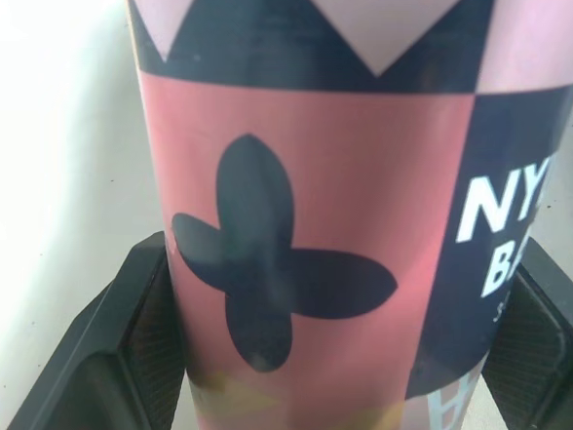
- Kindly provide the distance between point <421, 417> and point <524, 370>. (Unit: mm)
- 19 mm
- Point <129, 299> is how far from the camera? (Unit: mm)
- 61 mm
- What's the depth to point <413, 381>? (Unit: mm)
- 58 mm
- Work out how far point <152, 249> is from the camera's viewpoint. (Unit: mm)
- 71 mm
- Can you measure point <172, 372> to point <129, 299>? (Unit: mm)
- 18 mm
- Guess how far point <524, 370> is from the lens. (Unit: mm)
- 63 mm
